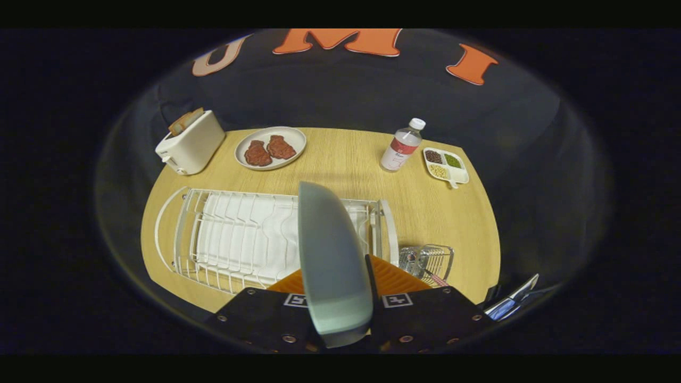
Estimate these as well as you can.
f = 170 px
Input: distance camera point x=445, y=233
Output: 38.2 cm
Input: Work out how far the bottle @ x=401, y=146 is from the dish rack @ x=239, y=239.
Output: 41.0 cm
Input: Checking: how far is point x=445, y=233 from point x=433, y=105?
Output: 46.0 cm
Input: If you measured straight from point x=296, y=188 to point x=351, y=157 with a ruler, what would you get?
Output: 17.4 cm
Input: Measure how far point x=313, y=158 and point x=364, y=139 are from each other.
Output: 17.1 cm
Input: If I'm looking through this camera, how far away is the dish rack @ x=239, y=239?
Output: 30.1 cm
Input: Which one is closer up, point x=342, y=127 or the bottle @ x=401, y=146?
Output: the bottle @ x=401, y=146
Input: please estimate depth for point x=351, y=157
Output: 44.8 cm
